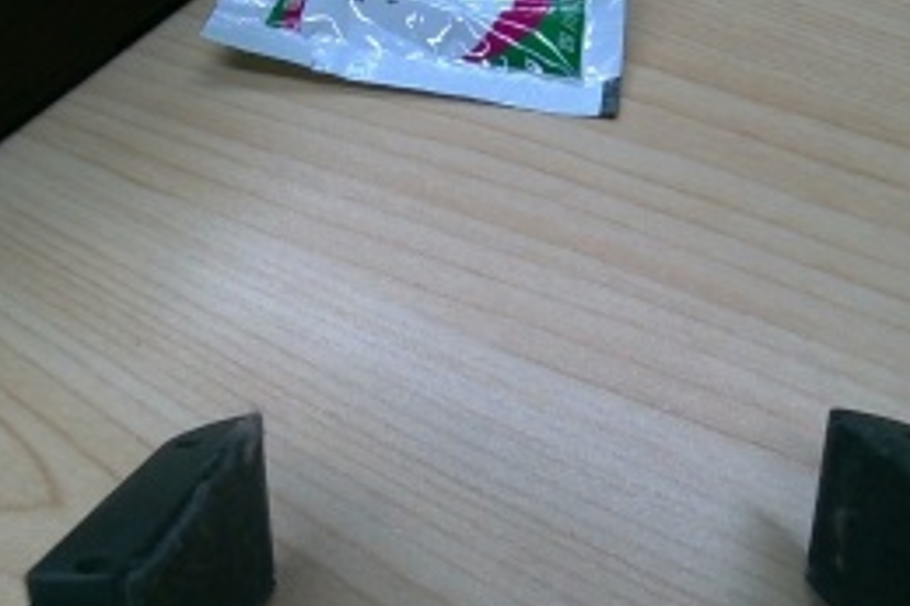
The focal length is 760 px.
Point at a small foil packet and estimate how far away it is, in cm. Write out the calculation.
Position in the image: (498, 43)
Opposite edges: (232, 49), (621, 49)
Size in pixels = 621 - 232 = 389 px
Real size ≈ 7.7 cm
Distance = focal length × real size / size in pixels = 760 × 7.7 / 389 = 15.0 cm
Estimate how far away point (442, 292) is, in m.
0.128
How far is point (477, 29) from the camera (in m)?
0.153
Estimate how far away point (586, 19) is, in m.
0.155
